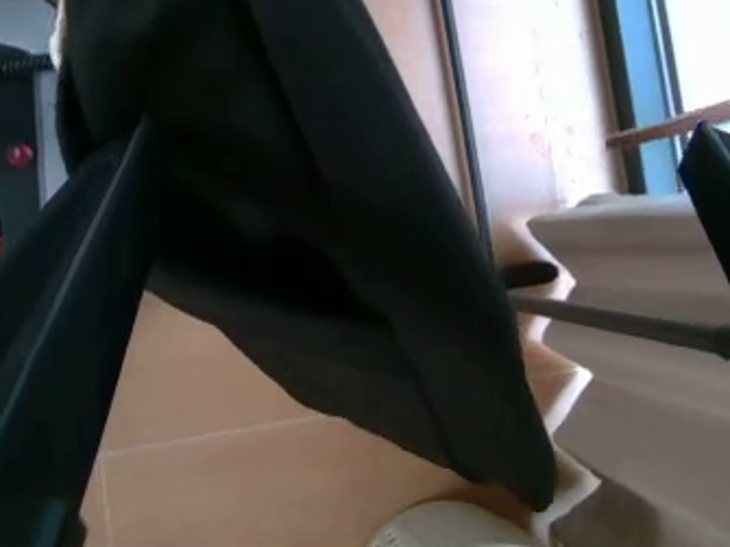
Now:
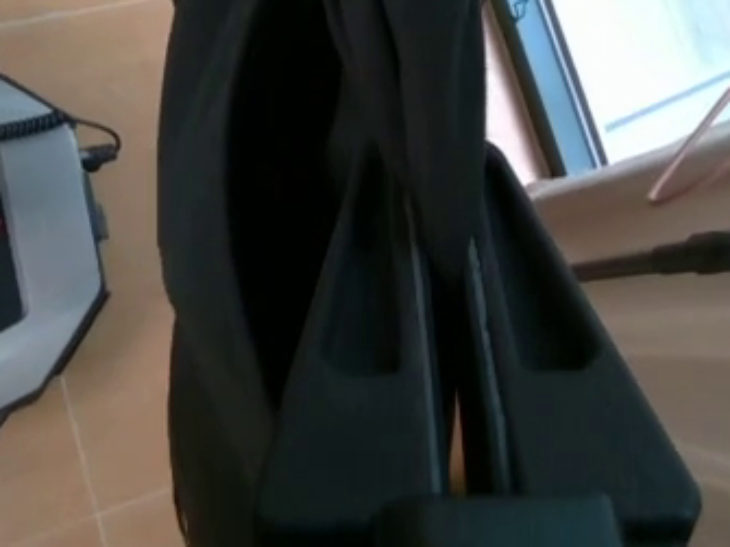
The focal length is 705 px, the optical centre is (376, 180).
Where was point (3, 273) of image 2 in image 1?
[27, 205]
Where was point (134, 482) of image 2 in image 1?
[143, 427]
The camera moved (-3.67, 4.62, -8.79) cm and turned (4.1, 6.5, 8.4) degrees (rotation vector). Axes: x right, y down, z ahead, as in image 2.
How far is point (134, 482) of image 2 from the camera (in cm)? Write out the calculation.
Match in image 1: (143, 427)
Lens distortion: small
Corrected for the turn = (143, 427) rotated by (-4.1, -6.5, -8.4) degrees = (88, 538)
Disparity in y = 538 - 482 = 56 px
Pixels from centre = 538 - 180 = 358 px
Depth = (focal length * move down - pixels from centre * move ahead) / disparity = (705 * 4.62 - 358 * (-8.79)) / 56 = (3257.1 - (-3146.82)) / 56 = 6403.92 / 56 = 114.4 cm
